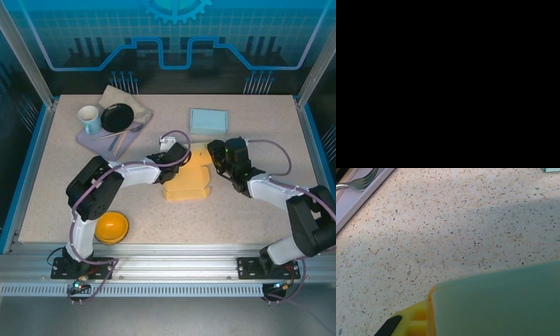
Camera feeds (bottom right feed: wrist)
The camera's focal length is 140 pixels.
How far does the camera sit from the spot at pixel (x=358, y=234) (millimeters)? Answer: I'd estimate 170 mm.
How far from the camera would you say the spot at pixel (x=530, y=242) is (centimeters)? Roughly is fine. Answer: It's roughly 13 cm from the lens.
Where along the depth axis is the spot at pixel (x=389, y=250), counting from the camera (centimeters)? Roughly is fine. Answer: Estimated at 16 cm.
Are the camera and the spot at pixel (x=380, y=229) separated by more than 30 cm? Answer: Nope
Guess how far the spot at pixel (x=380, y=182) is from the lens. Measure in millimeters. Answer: Close to 189 mm.
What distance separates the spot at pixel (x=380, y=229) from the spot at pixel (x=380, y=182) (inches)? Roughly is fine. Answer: Roughly 3 in in a straight line.
